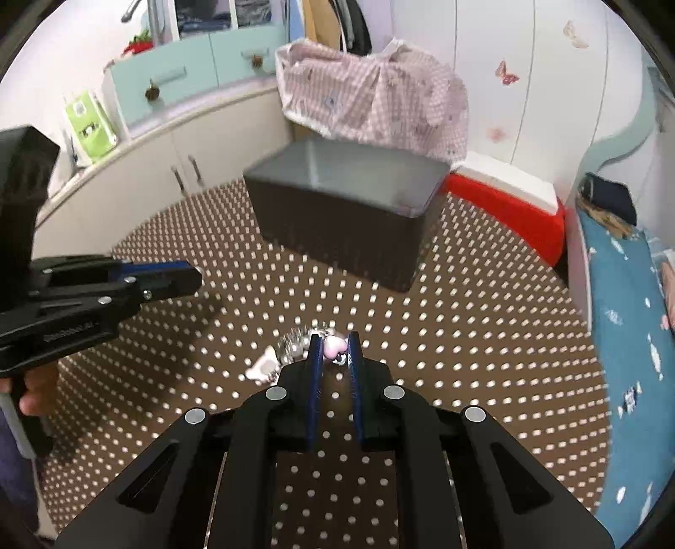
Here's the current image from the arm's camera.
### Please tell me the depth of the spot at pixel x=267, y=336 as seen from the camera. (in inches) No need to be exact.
Depth: 7 inches.

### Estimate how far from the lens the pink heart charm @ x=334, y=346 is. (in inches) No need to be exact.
Estimated at 5 inches.

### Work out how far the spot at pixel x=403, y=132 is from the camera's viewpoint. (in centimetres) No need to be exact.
75 centimetres, roughly.

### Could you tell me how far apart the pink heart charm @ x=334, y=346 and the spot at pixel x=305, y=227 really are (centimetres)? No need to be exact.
~10 centimetres

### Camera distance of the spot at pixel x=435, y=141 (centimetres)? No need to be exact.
I'd say 92 centimetres.

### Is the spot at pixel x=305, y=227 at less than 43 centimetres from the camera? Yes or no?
yes

